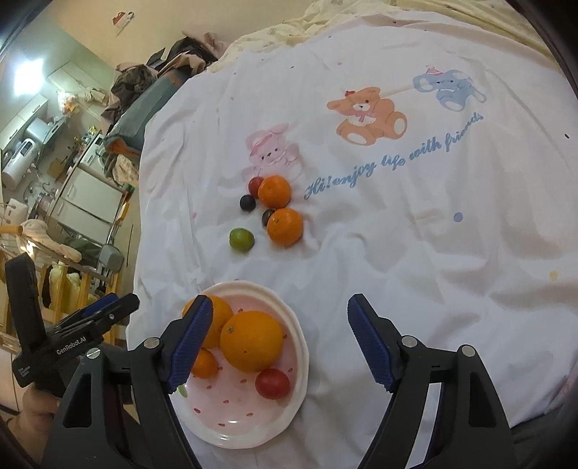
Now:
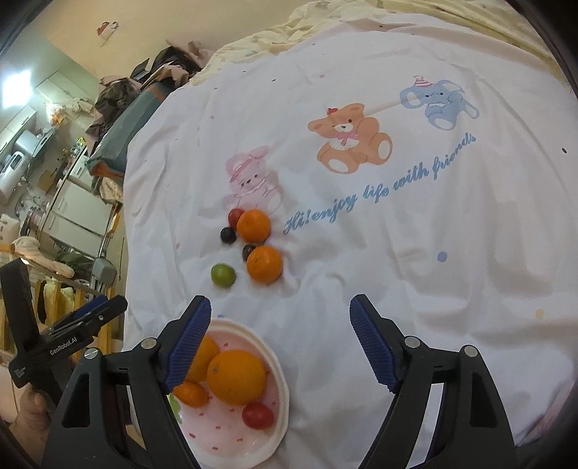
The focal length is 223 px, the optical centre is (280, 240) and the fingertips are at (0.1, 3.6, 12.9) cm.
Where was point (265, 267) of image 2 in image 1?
[286, 227]
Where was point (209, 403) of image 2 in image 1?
[218, 374]
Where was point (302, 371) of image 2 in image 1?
[324, 332]
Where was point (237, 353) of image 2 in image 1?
[255, 315]
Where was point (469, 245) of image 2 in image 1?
[482, 208]
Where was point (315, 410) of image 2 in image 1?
[336, 374]
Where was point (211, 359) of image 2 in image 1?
[225, 322]
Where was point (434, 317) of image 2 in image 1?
[454, 275]
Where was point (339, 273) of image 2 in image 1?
[360, 233]
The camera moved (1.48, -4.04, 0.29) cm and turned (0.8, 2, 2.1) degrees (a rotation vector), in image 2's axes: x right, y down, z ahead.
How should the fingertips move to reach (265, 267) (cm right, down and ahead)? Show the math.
In image 1: (286, 227)
Lens distortion: small
Without the rotation = (286, 227) rotated by (-0.8, -2, -2.1) degrees = (278, 230)
Shift in y = 230 - 267 = -37 px
Pixels from centre = 230 - 240 = -10 px
Depth = (focal length * move down - pixels from centre * move ahead) / shift = (223 * (-4.04) - (-10) * 0.29) / (-37) = (-900.92 - (-2.9)) / (-37) = -898.02 / (-37) = 24.3 cm
Right of the camera = (x - centre x) * depth / focal length = (265 - 280) * 24.3 / 223 = -1.6 cm
Down from the camera = (y - centre y) * depth / focal length = (267 - 240) * 24.3 / 223 = 2.9 cm
Offset = (right, down, depth) - fingertips = (-1.6, 2.9, 24.3) - (0.1, 3.6, 12.9) = (-1.7, -0.7, 11.4) cm
If I closed now, would that point be between the fingertips? no
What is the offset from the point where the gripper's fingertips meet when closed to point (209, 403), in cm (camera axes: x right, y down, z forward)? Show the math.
In image 1: (218, 374)
Lens distortion: too large to triangulate
Depth ≈ 21.8 cm
Right of the camera ≈ -9.1 cm
Down from the camera ≈ 20.9 cm
Offset = (right, down, depth) - fingertips = (-9.1, 20.9, 21.8) - (0.1, 3.6, 12.9) = (-9.2, 17.3, 8.9) cm
If I closed now, would that point be between the fingertips? no
